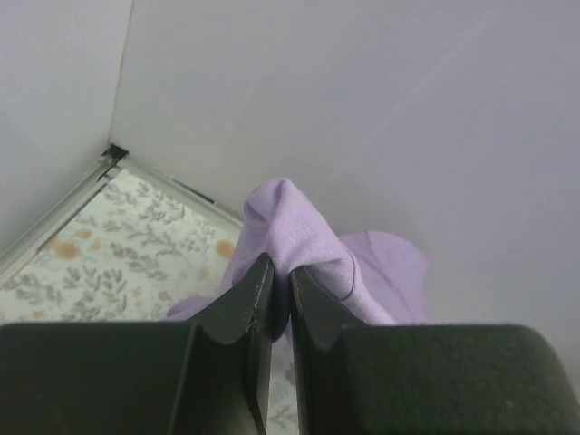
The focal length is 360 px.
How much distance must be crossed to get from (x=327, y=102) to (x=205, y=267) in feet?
1.129

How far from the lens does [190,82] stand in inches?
21.46

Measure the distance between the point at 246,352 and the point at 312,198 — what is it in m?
0.583

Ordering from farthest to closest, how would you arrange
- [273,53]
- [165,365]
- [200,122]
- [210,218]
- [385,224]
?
[210,218], [385,224], [200,122], [273,53], [165,365]

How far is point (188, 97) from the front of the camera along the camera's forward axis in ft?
1.853

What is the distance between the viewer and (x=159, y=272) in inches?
22.99

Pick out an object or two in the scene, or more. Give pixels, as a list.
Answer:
- cloth [290,227]

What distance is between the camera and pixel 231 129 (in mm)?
588

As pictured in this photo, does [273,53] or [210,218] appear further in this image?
[210,218]

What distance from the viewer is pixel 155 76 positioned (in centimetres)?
55.2

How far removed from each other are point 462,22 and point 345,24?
5.26 inches

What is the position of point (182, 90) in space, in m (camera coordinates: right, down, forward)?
(-0.158, -0.206, 0.558)

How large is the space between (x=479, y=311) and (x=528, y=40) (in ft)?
1.715

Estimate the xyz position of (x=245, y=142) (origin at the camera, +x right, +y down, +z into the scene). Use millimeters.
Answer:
(-64, -132, 602)

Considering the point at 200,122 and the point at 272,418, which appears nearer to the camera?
the point at 272,418

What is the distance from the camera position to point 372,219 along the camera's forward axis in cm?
64.0

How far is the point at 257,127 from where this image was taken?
572 mm

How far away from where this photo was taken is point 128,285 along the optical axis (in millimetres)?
548
